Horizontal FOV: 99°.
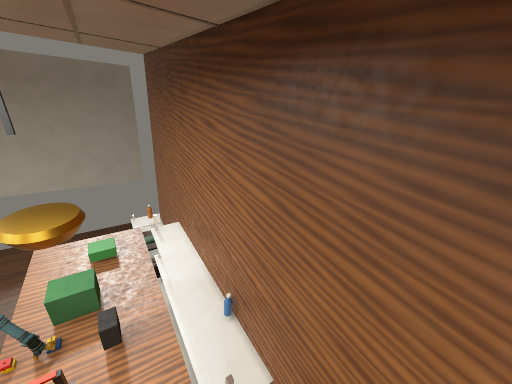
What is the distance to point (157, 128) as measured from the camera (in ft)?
8.653

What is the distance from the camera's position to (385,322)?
0.601 metres

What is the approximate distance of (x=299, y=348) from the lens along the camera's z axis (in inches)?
37.58

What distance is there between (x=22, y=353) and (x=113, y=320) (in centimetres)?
71.6

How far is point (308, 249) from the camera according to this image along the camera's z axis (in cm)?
80.7

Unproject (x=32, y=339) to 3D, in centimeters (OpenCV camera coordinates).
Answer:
(-157.5, 103.9, 153.2)

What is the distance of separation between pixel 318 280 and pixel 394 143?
527 millimetres

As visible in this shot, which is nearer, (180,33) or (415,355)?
(415,355)

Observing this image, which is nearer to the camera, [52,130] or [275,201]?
[275,201]

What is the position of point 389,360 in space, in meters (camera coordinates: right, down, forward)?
(0.374, 0.473, 0.610)

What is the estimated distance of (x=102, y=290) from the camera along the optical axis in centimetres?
219.3

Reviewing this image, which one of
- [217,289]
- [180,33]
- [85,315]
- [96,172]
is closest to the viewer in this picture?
[180,33]

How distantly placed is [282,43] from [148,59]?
2347 millimetres

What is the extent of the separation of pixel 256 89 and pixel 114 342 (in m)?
2.090

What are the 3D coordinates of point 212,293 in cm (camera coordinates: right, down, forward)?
(-33.4, 78.0, 167.0)

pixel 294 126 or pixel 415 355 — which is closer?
pixel 415 355

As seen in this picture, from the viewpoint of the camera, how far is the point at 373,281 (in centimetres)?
61.1

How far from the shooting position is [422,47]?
43.9cm

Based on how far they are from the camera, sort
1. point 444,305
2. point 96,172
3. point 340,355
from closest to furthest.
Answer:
point 444,305 → point 340,355 → point 96,172

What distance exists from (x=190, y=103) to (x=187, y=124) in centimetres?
18.2

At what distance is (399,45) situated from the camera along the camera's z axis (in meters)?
0.471

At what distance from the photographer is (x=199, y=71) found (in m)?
1.355

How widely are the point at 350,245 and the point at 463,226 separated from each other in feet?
0.895
